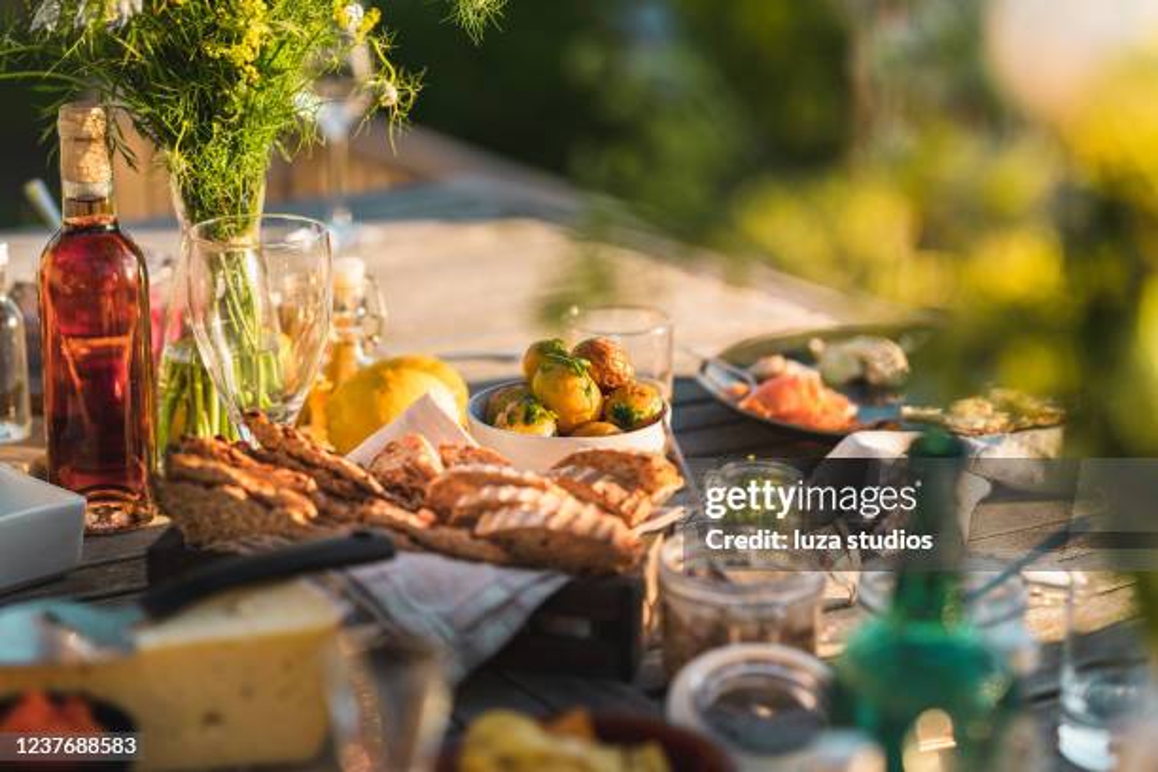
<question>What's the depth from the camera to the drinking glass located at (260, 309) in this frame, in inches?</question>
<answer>73.2 in</answer>
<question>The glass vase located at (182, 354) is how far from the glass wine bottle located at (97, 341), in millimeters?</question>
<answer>114 mm</answer>
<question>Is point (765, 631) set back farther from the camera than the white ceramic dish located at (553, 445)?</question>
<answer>nope</answer>
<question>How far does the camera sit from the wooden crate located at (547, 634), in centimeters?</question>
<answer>162.0 cm</answer>
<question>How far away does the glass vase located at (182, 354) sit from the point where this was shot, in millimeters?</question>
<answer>1947 mm</answer>
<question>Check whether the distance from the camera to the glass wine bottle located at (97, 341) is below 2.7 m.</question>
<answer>yep</answer>
